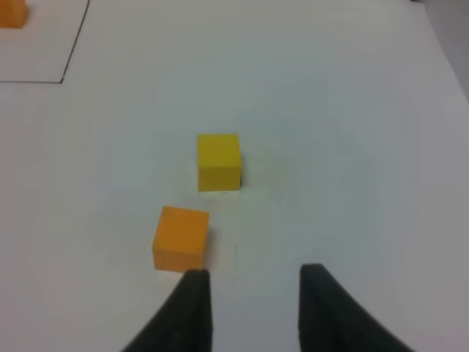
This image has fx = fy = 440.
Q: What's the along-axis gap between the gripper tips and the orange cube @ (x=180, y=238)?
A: 21.0 cm
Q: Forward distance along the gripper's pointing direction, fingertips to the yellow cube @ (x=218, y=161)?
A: 27.8 cm
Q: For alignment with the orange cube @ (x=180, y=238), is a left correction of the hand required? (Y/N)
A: Y
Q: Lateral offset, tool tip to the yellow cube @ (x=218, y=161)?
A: 1.7 cm left
